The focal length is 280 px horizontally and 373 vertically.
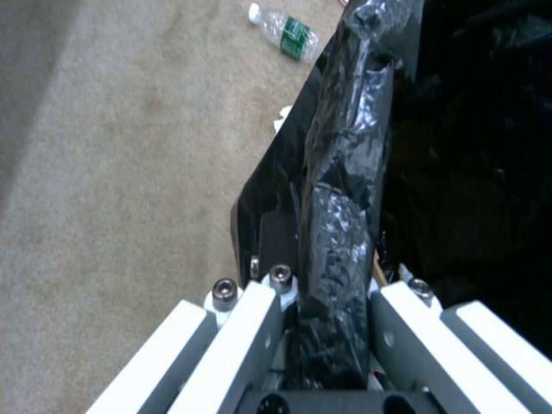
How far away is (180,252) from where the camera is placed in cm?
48.7

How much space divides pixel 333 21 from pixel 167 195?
56.8cm

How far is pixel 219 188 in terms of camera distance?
1.766 ft

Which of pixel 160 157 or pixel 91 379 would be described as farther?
pixel 160 157

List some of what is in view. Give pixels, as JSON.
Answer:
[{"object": "crinkled black bag liner", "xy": [339, 230]}]

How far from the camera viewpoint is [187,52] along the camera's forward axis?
24.12 inches

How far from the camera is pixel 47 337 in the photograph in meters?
0.406

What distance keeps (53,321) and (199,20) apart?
20.86 inches

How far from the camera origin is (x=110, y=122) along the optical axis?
20.60 inches

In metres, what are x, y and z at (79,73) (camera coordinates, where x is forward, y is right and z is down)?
(0.537, -0.375, -0.192)

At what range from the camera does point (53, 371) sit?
1.301 feet

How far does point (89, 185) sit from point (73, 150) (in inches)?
2.34

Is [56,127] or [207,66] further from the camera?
[207,66]

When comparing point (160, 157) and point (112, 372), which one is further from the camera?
point (160, 157)

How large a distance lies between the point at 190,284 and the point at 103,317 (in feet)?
0.435

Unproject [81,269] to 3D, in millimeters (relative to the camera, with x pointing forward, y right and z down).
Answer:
(442, -305, 74)

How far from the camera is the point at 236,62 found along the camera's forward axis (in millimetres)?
637

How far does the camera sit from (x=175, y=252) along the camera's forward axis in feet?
1.589
